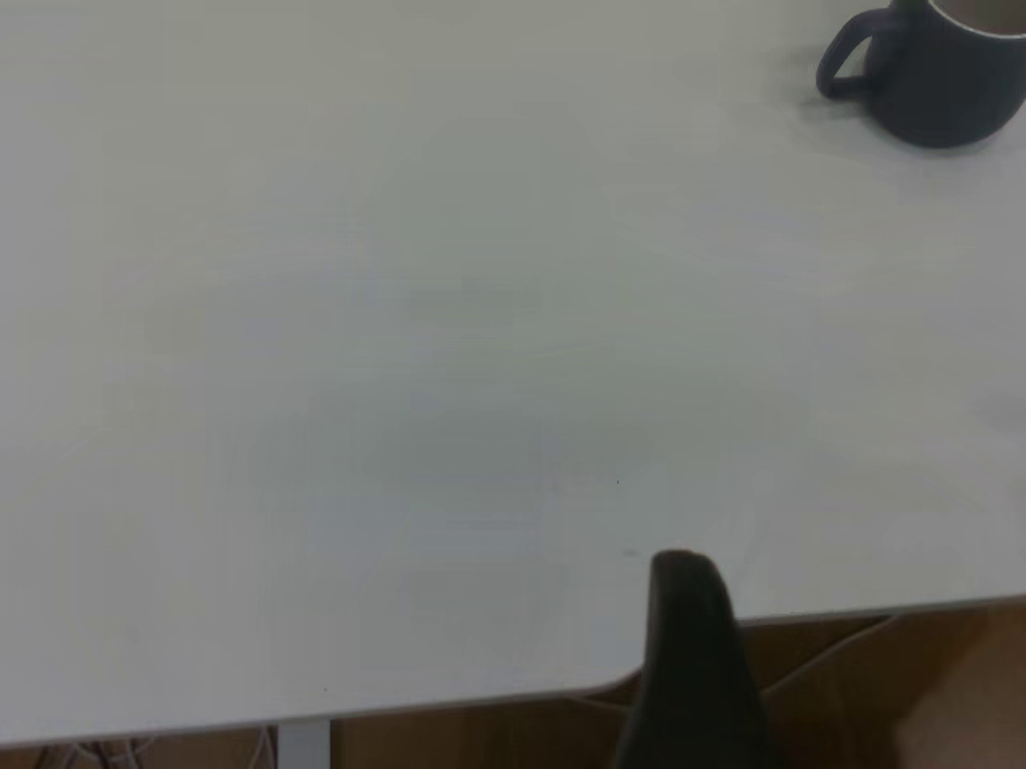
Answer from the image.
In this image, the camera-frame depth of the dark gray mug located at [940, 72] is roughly 529mm.
